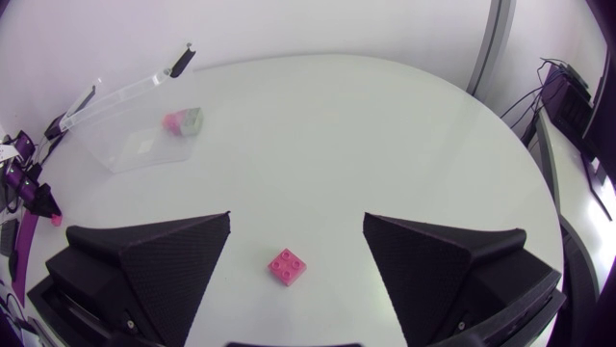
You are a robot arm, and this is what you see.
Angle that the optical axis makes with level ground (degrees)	53 deg
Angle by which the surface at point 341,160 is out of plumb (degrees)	90 deg
